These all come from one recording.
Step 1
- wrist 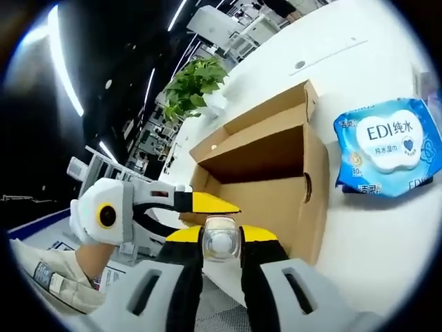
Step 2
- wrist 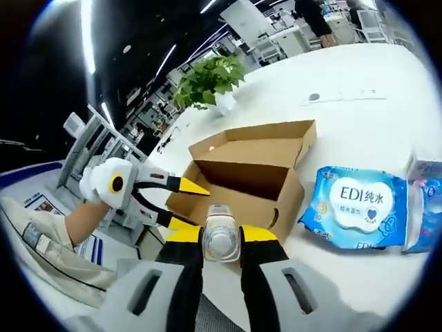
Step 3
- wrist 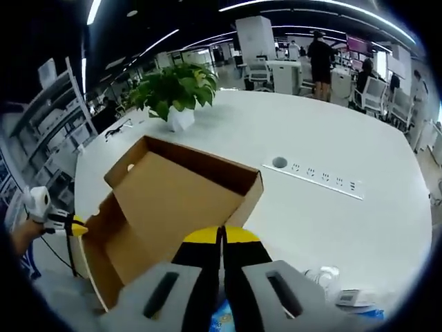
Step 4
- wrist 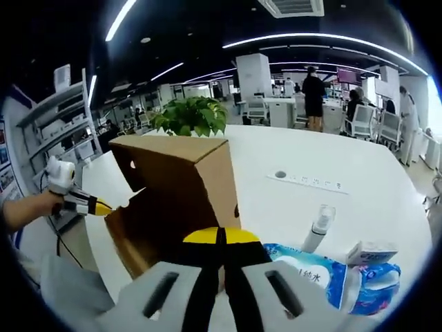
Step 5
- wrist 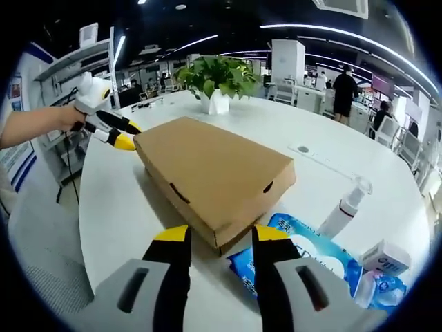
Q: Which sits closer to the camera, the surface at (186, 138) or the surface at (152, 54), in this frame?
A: the surface at (186, 138)
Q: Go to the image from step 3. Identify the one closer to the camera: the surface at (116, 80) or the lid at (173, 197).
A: the lid at (173, 197)
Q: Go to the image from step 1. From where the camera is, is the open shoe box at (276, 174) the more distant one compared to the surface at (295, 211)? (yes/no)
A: yes
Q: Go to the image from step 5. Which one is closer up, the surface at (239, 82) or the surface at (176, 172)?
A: the surface at (176, 172)
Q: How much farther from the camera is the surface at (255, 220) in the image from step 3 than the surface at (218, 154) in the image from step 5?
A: 0.06 metres
